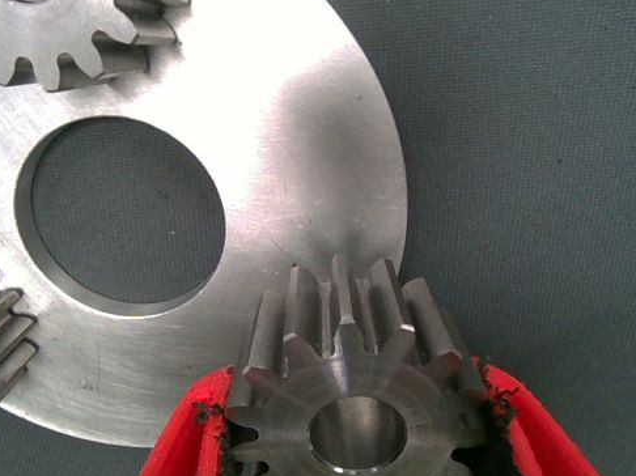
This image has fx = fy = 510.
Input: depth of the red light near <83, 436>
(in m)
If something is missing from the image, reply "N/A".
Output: N/A
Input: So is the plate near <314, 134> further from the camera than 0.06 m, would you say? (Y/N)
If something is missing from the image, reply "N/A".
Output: Y
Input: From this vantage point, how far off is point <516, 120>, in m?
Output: 0.116 m
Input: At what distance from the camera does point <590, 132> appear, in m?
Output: 0.117 m
